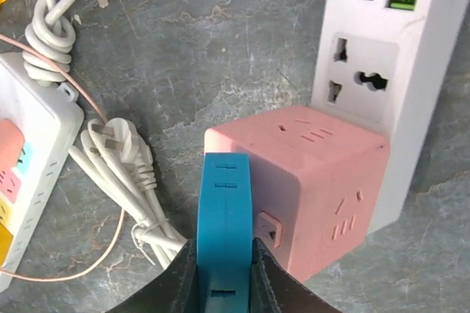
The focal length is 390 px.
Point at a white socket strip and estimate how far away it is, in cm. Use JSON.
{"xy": [391, 22], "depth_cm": 15.9}
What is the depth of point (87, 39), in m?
0.29
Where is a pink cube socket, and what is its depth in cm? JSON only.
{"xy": [317, 157], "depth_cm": 15.2}
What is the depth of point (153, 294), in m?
0.09
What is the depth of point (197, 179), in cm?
29.2
